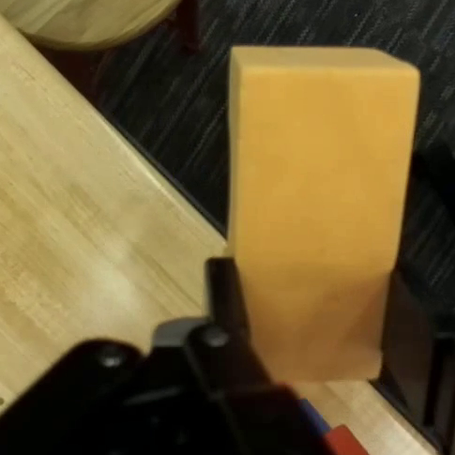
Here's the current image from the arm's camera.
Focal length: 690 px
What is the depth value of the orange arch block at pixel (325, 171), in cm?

15.4

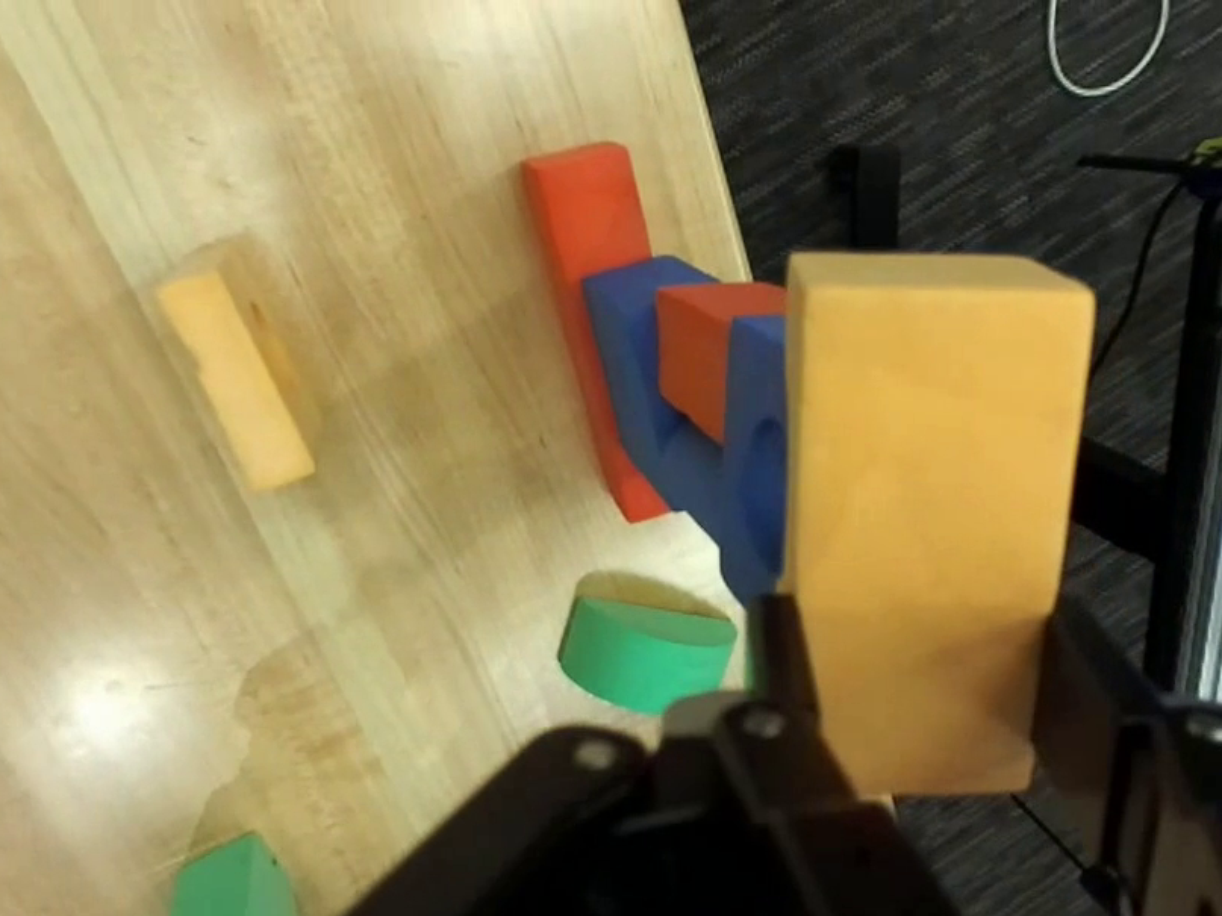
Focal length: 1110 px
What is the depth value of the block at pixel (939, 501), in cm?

16.2

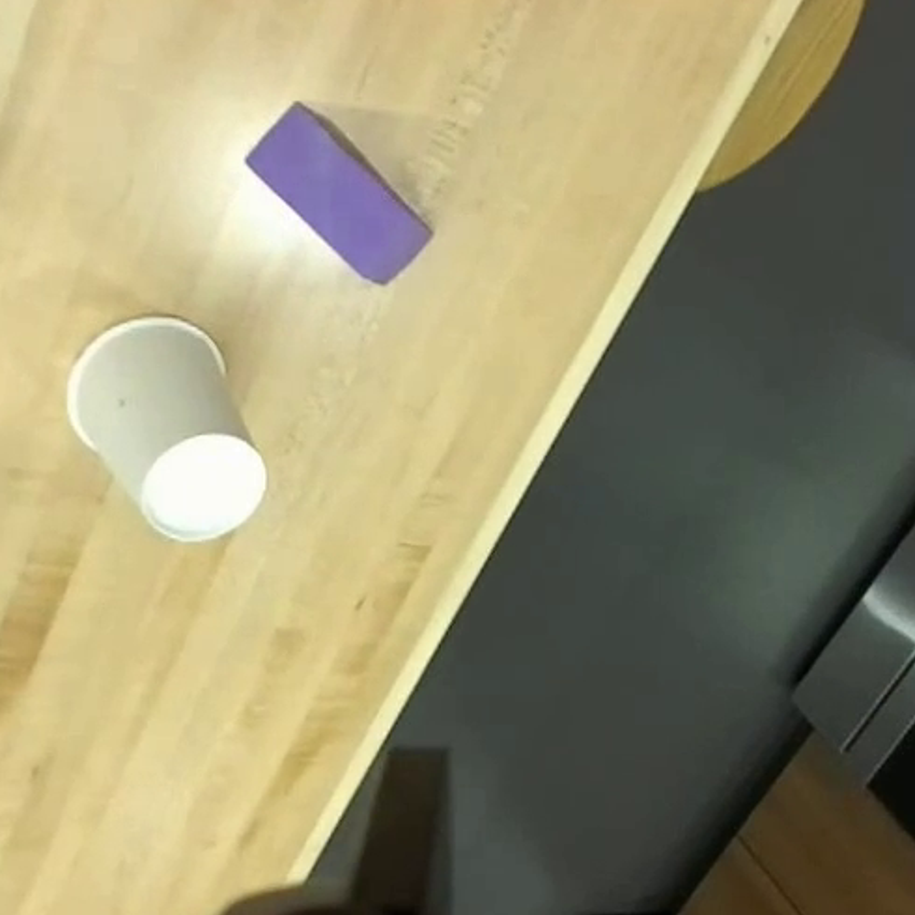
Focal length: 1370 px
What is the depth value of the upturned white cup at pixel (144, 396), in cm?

62.0

